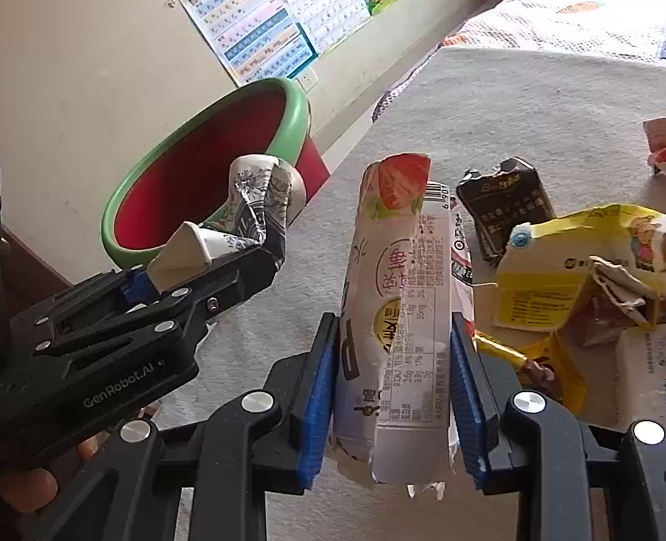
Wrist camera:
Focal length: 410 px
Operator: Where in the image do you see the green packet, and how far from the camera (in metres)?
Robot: There isn't a green packet in this view.
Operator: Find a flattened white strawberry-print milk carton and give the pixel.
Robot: (392, 311)
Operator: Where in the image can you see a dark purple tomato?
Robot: I'd need a view that shows the dark purple tomato, and this one doesn't.
